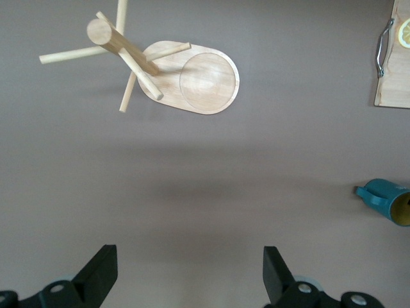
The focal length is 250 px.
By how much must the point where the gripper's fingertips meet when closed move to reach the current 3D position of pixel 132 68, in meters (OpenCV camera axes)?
(-0.075, -0.163, 0.119)

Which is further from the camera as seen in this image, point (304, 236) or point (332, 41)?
point (304, 236)

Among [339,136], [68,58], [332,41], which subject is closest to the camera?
[68,58]

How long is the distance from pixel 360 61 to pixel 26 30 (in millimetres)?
703

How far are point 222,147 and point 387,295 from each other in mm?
601

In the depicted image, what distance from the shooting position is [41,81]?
1.722ft

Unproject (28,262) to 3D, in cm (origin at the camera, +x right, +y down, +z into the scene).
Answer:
(-44.5, 26.2, 61.2)

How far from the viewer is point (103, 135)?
0.552 meters

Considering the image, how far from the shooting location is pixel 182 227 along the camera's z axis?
0.604 m

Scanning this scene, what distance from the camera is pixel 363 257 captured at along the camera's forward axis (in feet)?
2.081

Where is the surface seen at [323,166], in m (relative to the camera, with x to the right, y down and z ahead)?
(0.275, 0.023, 0.581)

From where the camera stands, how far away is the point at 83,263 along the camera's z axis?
617 millimetres

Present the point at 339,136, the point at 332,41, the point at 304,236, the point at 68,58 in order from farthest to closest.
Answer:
the point at 304,236, the point at 339,136, the point at 332,41, the point at 68,58

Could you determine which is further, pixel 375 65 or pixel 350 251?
pixel 350 251

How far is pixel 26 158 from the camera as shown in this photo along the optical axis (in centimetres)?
55.8

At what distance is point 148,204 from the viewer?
23.18 inches

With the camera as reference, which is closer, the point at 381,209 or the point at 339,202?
the point at 381,209

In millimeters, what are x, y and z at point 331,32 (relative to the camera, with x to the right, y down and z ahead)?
(264, -262, 519)

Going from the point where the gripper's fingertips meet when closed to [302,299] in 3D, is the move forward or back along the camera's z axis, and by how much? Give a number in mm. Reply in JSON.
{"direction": "back", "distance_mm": 67}

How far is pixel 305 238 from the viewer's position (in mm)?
618

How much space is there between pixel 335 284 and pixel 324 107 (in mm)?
463

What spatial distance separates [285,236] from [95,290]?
0.570m

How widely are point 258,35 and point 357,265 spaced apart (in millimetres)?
617

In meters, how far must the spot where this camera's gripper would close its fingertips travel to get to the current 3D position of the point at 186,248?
0.483

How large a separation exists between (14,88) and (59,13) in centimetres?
18.4

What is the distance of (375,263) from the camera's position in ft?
2.096

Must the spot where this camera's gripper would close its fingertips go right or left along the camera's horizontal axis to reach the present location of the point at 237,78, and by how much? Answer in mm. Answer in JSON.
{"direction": "right", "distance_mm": 75}
